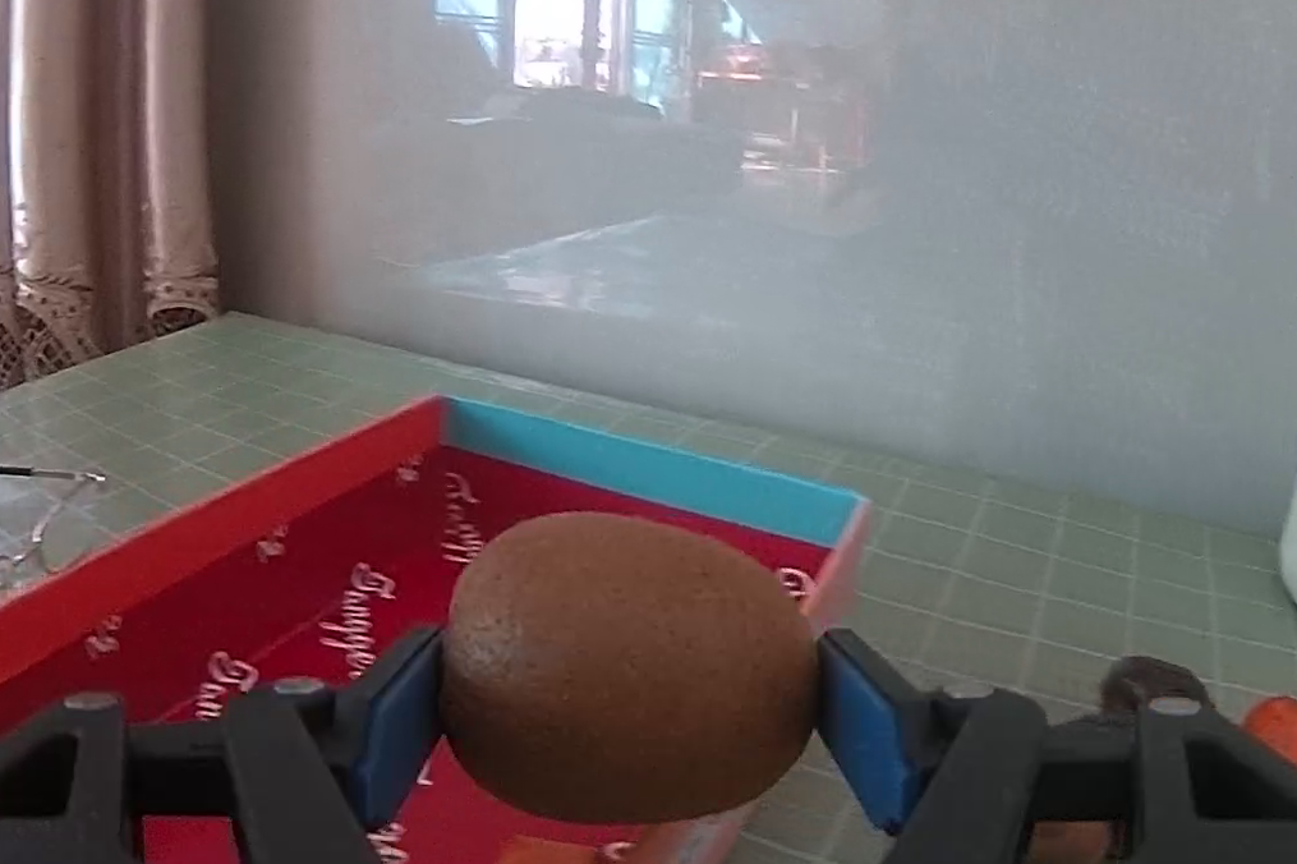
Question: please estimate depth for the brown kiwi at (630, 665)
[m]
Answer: About 0.108 metres

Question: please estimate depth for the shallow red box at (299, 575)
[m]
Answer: About 0.295 metres

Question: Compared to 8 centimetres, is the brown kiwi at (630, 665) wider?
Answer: Nope

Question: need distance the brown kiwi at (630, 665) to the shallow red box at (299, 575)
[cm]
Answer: About 21.7 centimetres

